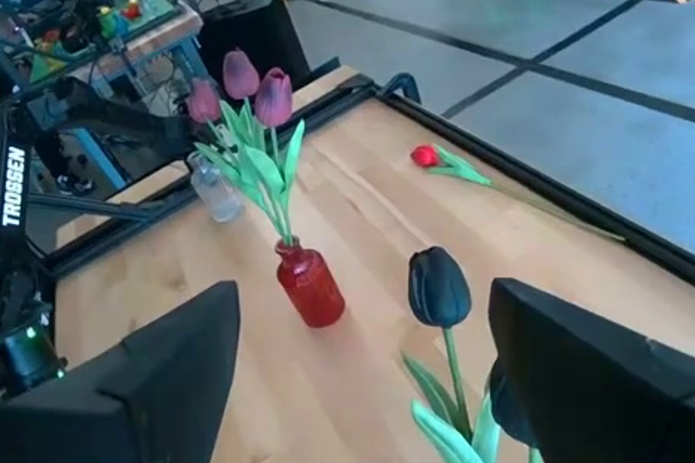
Is this statement true or false: the dark flower near <438, 291> is not to the right of the vase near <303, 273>?
Answer: false
If the image were flipped so that left becomes right, which side of the vase would the dark flower near <438, 291> be on, left or right?
Answer: left
Rebuilding this photo as paper cutout layers, should the dark flower near <438, 291> be placed in front of the vase?
Answer: yes
Does `assert z(the dark flower near <438, 291>) <= z(the vase)` pass, with z the distance along the camera's optical axis?
Answer: yes
